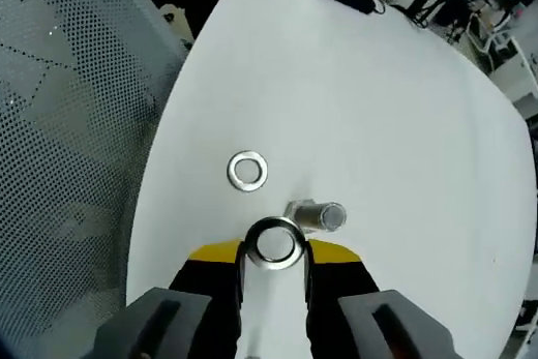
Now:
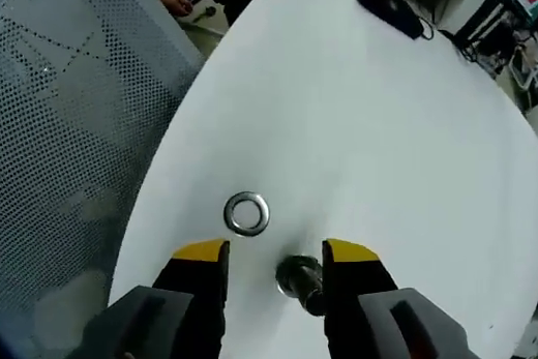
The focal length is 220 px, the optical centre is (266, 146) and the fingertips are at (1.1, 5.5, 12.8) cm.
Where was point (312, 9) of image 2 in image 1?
[276, 0]
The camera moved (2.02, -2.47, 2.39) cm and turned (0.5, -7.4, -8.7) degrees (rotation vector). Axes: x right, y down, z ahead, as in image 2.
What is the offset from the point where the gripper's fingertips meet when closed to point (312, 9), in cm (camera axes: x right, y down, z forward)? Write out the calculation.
Match in image 1: (276, 0)
Lens distortion: too large to triangulate
Depth ≈ 24.6 cm
Right of the camera ≈ 6.2 cm
Down from the camera ≈ -18.1 cm
Offset = (right, down, depth) − fingertips = (6.2, -18.1, 24.6) − (1.1, 5.5, 12.8) = (5.1, -23.6, 11.8) cm
Between the fingers? no
